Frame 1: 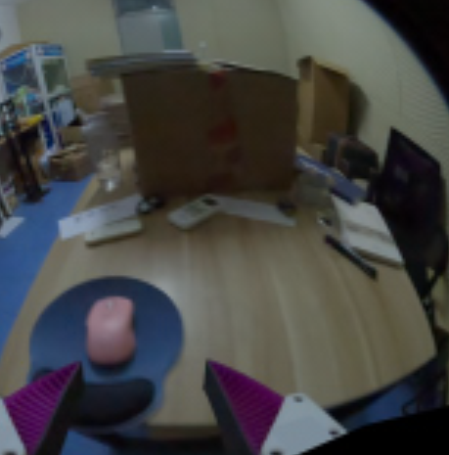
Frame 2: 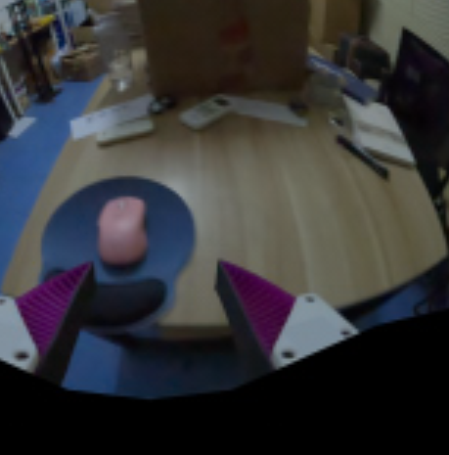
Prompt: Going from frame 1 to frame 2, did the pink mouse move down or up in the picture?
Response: Up.

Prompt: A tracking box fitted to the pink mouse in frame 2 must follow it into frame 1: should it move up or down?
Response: Down.

